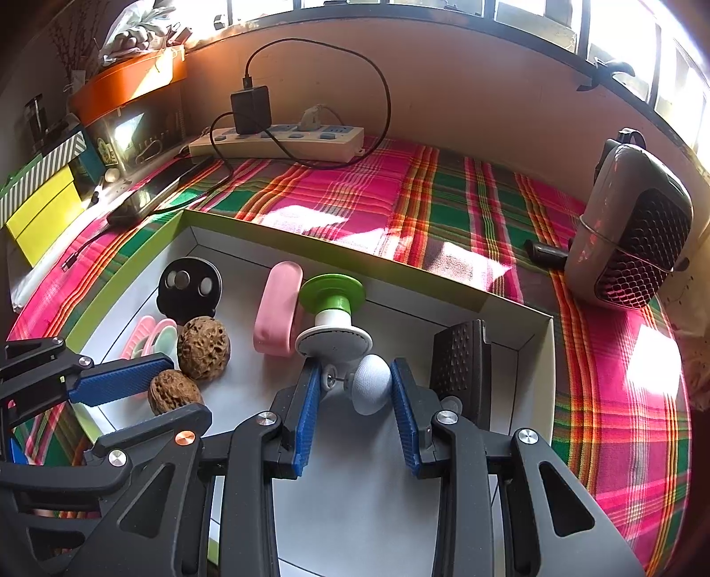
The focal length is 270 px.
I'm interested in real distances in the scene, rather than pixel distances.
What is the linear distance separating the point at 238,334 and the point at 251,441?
85 mm

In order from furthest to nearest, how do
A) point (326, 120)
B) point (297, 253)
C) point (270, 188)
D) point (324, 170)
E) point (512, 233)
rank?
point (326, 120)
point (324, 170)
point (270, 188)
point (512, 233)
point (297, 253)

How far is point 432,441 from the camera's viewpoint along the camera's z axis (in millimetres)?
71

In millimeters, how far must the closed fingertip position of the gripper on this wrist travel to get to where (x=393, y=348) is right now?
24

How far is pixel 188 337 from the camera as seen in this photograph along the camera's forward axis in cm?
10.7

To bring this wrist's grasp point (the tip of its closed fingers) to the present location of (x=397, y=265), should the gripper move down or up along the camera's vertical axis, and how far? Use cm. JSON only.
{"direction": "up", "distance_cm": 5.2}

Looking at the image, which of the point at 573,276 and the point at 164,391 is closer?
the point at 164,391

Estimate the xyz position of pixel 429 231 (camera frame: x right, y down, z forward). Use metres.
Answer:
(0.060, -0.051, 0.203)

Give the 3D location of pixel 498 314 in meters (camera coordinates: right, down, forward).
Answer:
(0.073, 0.008, 0.122)

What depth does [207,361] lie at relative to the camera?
10.9 cm

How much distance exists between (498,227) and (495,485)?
0.682 ft

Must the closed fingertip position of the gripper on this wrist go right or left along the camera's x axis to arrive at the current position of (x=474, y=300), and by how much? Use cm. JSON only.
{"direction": "right", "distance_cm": 5.8}

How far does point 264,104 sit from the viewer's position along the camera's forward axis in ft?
0.948

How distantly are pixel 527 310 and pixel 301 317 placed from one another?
113 mm

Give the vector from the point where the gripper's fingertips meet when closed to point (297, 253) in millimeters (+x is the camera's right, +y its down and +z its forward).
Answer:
(-33, -61, 21)

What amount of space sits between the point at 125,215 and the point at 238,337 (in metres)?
0.225

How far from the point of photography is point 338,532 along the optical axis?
8.3cm

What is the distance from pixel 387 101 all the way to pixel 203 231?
31.3 cm

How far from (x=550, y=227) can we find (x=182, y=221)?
13.44 inches

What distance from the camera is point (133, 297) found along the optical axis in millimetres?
140

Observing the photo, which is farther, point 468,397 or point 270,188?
point 270,188

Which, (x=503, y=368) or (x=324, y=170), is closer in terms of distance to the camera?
(x=503, y=368)

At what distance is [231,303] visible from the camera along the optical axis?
0.154 m

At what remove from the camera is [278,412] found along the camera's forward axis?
0.274 feet

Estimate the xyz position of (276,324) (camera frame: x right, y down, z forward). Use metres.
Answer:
(-0.035, 0.012, 0.121)

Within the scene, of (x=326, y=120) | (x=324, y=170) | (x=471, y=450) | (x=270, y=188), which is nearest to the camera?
(x=471, y=450)

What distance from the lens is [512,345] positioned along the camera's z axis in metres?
0.133
